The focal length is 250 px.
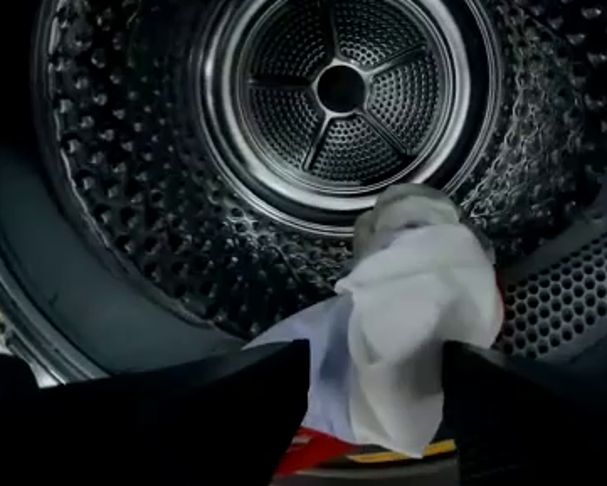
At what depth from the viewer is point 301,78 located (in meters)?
0.454

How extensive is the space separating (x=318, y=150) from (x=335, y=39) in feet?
0.745

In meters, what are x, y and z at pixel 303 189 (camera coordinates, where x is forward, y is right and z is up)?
(0.535, -0.002, 0.113)

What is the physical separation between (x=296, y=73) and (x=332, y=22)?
122 millimetres

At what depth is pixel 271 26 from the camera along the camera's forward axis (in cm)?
41.6

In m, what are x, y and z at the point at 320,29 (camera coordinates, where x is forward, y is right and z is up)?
(0.400, 0.010, 0.411)

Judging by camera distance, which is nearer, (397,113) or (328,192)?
(397,113)

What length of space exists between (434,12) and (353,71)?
0.192 m

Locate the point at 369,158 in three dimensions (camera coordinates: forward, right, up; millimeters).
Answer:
(485, 129, 171)

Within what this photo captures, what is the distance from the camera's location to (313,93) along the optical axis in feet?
1.515

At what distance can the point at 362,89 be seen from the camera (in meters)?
0.433

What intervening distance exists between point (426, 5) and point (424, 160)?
30.3 centimetres

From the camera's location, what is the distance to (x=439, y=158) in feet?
1.415

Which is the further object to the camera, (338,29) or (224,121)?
(224,121)

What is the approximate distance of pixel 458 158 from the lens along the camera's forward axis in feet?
1.344

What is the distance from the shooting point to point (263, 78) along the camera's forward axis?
46.9cm

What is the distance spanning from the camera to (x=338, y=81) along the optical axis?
1.441ft

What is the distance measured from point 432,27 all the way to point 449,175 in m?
0.292

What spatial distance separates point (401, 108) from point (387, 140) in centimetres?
7.0

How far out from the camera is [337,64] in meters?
0.426
